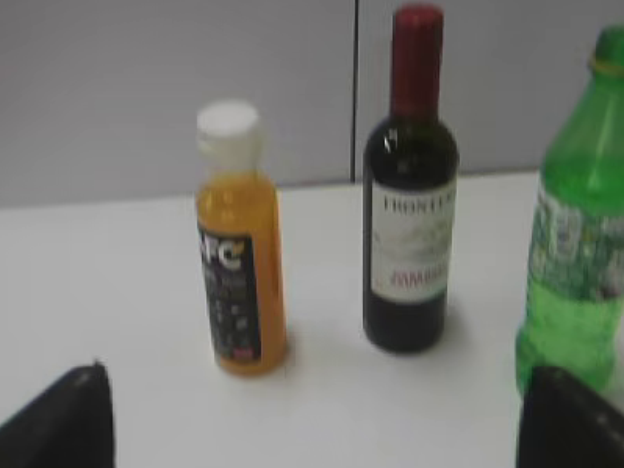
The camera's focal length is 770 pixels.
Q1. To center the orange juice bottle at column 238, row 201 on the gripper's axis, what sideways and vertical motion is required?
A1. left 1.7in, down 3.3in

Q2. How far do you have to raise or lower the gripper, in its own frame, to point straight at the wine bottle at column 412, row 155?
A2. down 2.1in

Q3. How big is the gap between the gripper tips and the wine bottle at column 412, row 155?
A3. 14.2in

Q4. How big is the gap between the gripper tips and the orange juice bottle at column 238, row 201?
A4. 14.3in

